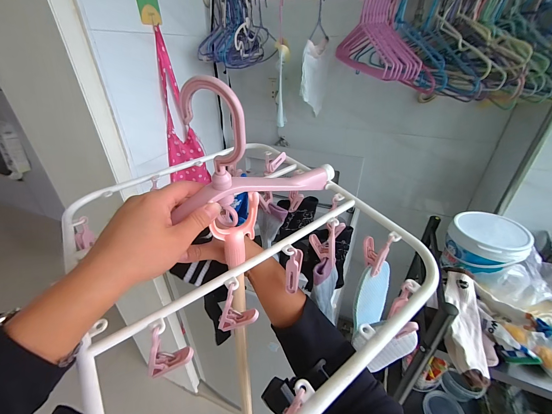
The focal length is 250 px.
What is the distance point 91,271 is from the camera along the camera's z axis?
17.1cm

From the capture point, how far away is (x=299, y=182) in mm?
325

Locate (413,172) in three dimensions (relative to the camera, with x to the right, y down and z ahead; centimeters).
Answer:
(57.1, -14.4, 104.7)

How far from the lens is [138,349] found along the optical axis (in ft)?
3.964

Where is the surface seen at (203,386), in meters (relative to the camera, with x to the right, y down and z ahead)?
(-0.356, 0.883, 1.239)

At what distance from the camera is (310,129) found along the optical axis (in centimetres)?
103.6

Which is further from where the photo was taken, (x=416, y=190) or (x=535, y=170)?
(x=416, y=190)

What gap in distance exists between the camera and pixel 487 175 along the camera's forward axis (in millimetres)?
813

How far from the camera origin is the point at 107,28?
53.2 centimetres

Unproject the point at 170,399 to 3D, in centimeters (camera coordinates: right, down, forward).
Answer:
(-50.6, 92.2, 120.3)

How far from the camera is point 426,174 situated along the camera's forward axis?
1.011 metres

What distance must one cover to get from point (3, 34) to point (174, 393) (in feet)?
4.727

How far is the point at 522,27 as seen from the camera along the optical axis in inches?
21.18

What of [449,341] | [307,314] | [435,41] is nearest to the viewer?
[307,314]

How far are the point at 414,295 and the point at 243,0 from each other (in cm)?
85.4

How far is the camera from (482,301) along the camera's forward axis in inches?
23.29

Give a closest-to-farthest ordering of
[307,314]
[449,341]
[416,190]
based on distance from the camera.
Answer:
[307,314], [449,341], [416,190]

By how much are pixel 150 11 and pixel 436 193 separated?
3.627 ft

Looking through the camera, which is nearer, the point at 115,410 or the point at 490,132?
the point at 490,132

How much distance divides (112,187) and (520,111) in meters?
1.003

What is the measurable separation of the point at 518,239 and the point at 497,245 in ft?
0.192

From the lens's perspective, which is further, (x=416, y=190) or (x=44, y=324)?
(x=416, y=190)

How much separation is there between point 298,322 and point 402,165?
96.4 centimetres
